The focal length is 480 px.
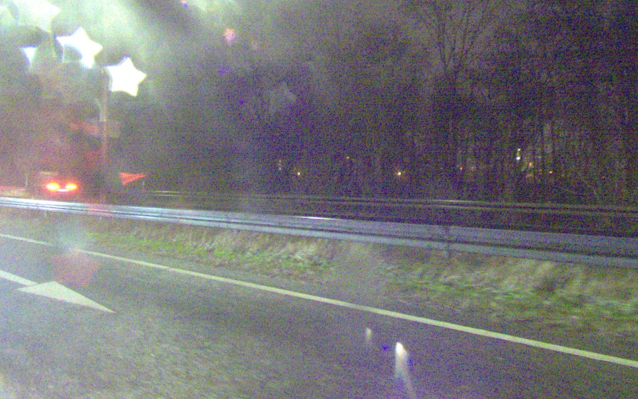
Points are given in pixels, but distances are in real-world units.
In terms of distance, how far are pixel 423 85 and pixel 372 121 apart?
3204 mm

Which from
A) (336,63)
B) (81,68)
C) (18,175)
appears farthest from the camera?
(18,175)

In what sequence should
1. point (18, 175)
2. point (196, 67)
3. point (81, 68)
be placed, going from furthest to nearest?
point (18, 175) > point (81, 68) > point (196, 67)

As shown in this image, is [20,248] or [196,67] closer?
[20,248]

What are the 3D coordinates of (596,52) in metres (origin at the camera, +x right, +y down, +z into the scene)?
(15.10, -7.82, 27.17)

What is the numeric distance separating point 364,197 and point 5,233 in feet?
49.3

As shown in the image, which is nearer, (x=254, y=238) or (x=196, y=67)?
(x=254, y=238)

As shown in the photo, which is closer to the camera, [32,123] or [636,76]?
[636,76]

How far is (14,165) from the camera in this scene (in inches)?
1917

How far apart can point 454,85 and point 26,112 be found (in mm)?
44414

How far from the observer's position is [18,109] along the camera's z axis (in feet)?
157

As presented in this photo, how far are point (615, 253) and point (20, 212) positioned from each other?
1491 cm

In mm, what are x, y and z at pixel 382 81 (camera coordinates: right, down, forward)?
(3160, -5674, 23794)

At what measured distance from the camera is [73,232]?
11.2 m

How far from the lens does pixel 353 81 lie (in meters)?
25.9

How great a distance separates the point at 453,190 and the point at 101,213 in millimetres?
13971

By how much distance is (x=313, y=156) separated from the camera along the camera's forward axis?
2904 centimetres

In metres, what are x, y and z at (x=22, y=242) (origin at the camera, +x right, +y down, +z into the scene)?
(-6.25, 0.90, 9.74)

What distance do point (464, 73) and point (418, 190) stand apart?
2390 centimetres

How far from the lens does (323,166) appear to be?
80.2 ft

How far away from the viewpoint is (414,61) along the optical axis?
23401mm

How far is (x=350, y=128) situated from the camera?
24094 mm

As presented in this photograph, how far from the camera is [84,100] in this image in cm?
4186
